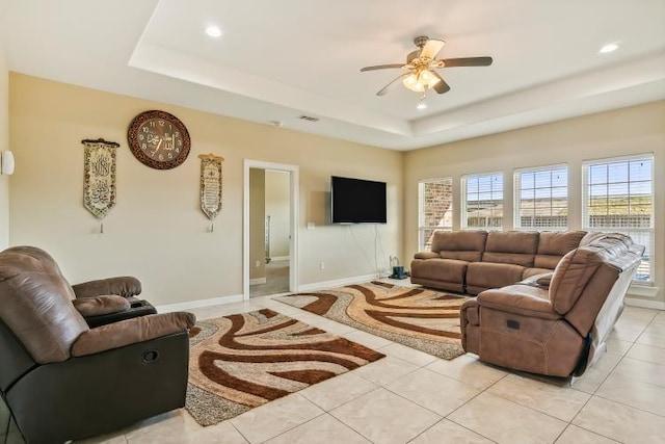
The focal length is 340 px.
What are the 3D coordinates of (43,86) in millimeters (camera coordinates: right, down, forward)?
(-3199, -1493, 3764)

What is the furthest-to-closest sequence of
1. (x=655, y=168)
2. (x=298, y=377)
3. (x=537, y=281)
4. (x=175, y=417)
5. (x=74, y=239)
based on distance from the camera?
1. (x=655, y=168)
2. (x=74, y=239)
3. (x=537, y=281)
4. (x=298, y=377)
5. (x=175, y=417)

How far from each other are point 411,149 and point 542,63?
3569 mm

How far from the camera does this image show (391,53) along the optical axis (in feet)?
12.3

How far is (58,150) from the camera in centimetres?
383

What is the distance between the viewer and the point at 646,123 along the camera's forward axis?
468 centimetres

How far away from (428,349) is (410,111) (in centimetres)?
404

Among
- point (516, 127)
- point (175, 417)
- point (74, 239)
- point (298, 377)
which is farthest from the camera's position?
point (516, 127)

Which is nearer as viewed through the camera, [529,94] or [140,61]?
[140,61]

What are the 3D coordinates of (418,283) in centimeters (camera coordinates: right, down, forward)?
(154, 110, 612)

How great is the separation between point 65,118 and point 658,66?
6.73m

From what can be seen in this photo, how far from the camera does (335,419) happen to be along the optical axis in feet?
6.93

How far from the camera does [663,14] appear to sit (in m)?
3.04

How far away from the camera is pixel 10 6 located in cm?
255

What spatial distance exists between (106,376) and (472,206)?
6341 millimetres

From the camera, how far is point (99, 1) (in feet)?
8.19

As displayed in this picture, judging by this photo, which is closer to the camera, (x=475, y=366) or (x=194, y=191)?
(x=475, y=366)

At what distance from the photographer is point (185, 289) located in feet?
15.4

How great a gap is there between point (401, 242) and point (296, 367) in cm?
534

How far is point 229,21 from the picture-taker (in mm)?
3109

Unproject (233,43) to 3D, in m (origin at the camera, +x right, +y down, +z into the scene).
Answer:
(-1.02, -1.84, 3.50)

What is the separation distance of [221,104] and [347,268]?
372 cm

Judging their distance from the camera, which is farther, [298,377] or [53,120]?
[53,120]
